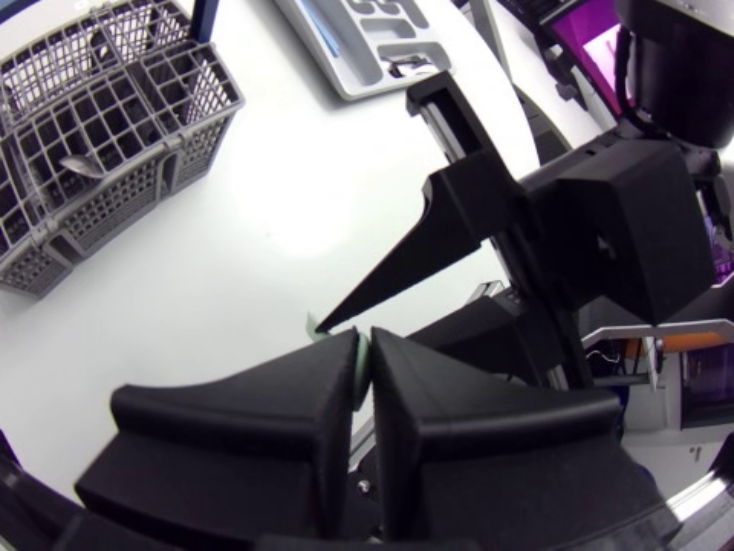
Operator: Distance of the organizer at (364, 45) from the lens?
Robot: 40.1 cm
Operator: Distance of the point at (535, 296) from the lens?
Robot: 12.2 cm
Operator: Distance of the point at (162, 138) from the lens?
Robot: 17.2 cm
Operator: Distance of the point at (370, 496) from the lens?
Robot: 28.0 cm
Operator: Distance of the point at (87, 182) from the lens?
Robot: 14.4 cm
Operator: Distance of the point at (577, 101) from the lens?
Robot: 108.6 cm
